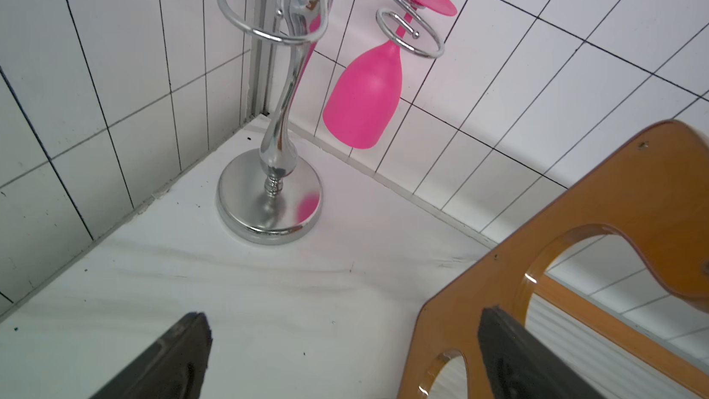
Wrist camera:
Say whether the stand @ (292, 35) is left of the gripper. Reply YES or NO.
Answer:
YES.
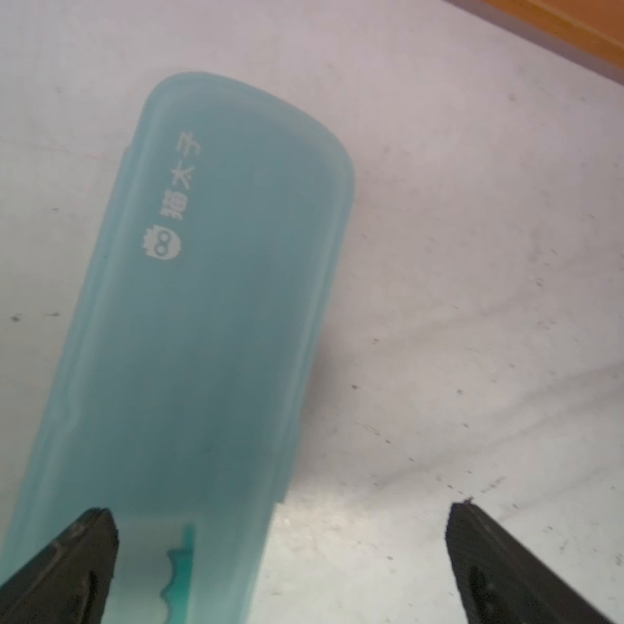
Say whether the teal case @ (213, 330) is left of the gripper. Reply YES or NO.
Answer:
YES.
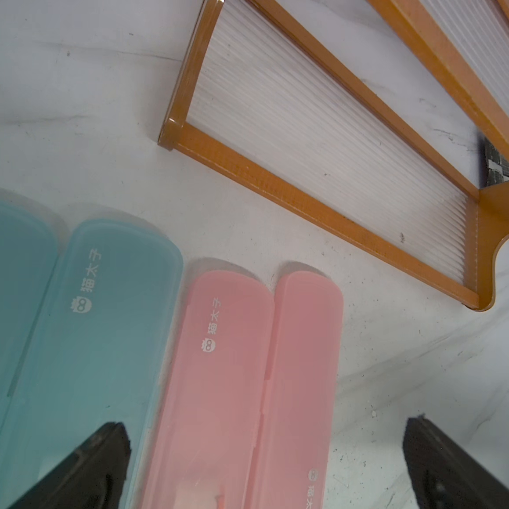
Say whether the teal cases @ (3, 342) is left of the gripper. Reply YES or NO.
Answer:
YES.
